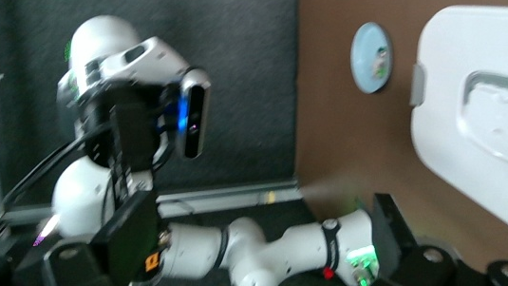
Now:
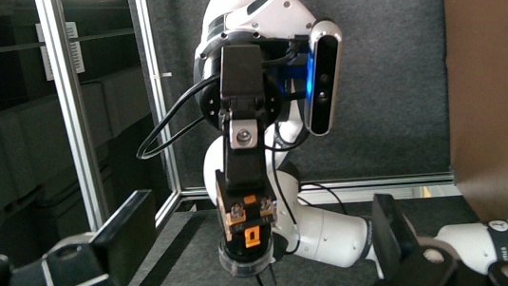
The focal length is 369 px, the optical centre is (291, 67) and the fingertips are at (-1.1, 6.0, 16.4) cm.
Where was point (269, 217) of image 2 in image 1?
[164, 245]
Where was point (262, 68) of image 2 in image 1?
[147, 122]
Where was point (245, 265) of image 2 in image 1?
[143, 283]
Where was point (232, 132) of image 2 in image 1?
[131, 183]
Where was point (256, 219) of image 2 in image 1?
[156, 248]
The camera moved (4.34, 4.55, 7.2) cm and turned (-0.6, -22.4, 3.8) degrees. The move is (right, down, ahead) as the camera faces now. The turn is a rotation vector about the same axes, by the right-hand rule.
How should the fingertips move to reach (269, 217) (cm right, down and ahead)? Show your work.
In image 1: (164, 245)
Lens distortion: small
With the camera's turn undone = (164, 245) rotated by (0.6, 22.4, -3.8) degrees = (324, 235)
Parallax in x = 324 - 269 = 55 px
Pixels from centre = 324 - 291 = 33 px
Depth = (focal length · move right - pixels from centre · move ahead) / parallax = (369 · 4.34 - 33 · 7.2) / 55 = (1601.46 - 237.6) / 55 = 1363.86 / 55 = 24.8 cm
Right of the camera = (x - centre x) · depth / focal length = (269 - 291) · 24.8 / 369 = -1.5 cm
Down from the camera = (y - centre y) · depth / focal length = (217 - 67) · 24.8 / 369 = 10.1 cm
Offset = (right, down, depth) - fingertips = (-1.5, 10.1, 24.8) - (-1.1, 6.0, 16.4) = (-0.4, 4.1, 8.4) cm
Would closing now pinch that exact spot? no
